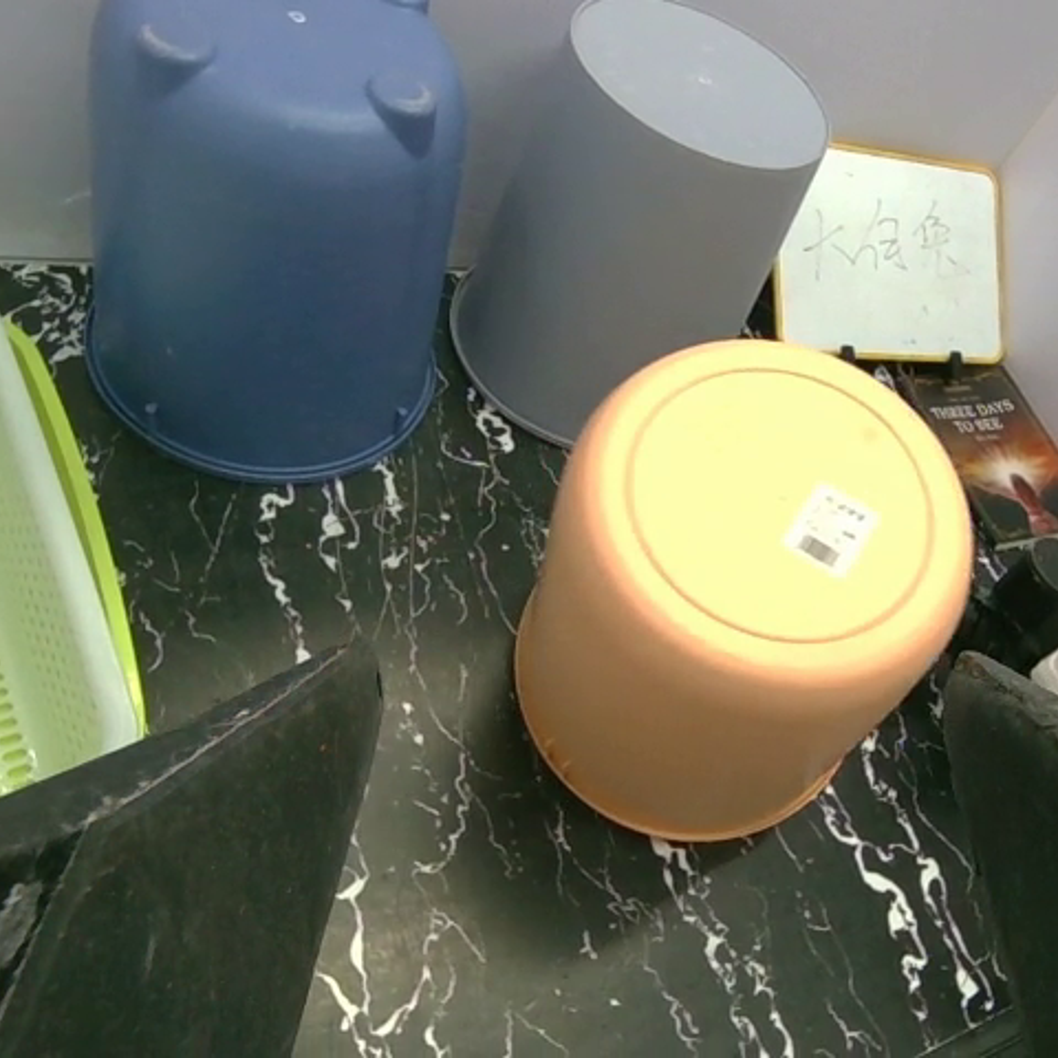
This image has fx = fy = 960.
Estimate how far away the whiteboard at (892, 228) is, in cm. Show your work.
Real size ≈ 20.6 cm
Edge pixels: (887, 358), (895, 158)
Size in the image = √((895 - 887)² + (358 - 158)²) = 200 px
Distance from the camera = focal length × real size / size in the image = 960 × 20.6 / 200 = 98.9 cm
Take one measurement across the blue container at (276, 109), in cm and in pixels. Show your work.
Real size ≈ 20.3 cm
Edge pixels: (96, 239), (449, 242)
Size in the image = √((449 - 96)² + (242 - 239)²) = 353 px
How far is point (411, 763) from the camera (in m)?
0.589
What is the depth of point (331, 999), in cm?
50.2
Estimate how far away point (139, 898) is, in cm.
8.3
